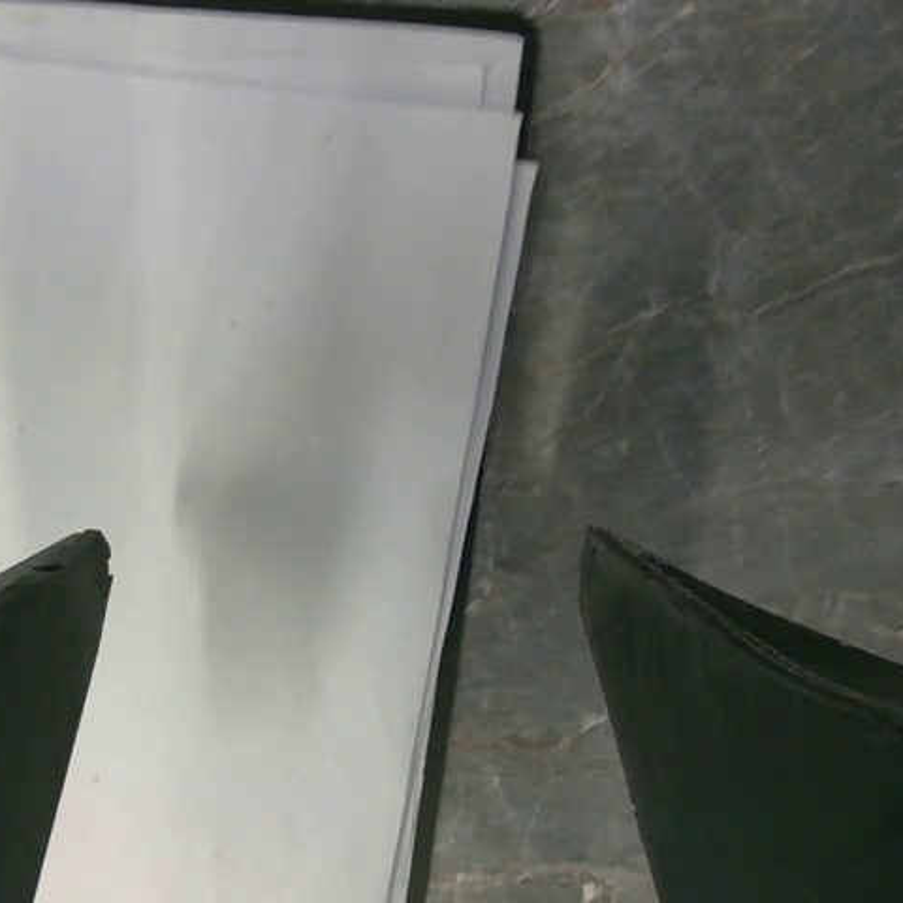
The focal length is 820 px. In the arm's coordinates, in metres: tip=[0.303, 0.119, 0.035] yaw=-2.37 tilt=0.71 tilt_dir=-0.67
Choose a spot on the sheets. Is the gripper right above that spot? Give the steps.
Sheets: pixel (25, 283)
Going straight down, the gripper lands at: (357, 511)
Offset right in the image: about -0.071 m
Offset up in the image: about 0.049 m
Image right, in the arm's axes = (cos(yaw), sin(yaw)) = (cos(-2.37), sin(-2.37)) = (-0.717, -0.697)
Image up, in the arm's axes = (-sin(yaw), cos(yaw)) = (0.697, -0.717)
Move = offset right * image right + offset up * image up = -0.071 * (-0.717, -0.697) + 0.049 * (0.697, -0.717) = (0.085, 0.014) m
New position = tip + move = (0.303, 0.119) + (0.085, 0.014) = (0.388, 0.133) m
Distance to move = sqrt(0.085^2 + 0.014^2) = 0.086 m
Lined up (within 0.02 m)? 0.086 >= 0.02, so no
